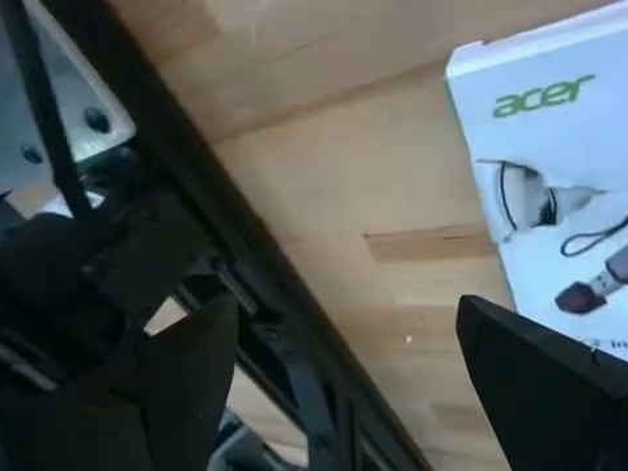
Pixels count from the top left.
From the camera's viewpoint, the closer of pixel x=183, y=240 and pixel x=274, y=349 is pixel x=183, y=240.
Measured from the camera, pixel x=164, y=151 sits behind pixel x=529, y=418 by 8 centimeters.
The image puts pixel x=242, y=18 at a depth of 13 centimeters.
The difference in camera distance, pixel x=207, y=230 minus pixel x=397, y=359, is -7 centimeters.
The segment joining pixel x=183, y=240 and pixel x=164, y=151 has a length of 3 centimeters.
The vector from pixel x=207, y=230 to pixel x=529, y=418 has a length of 13 centimeters.
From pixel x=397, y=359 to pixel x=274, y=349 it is 7 centimeters.
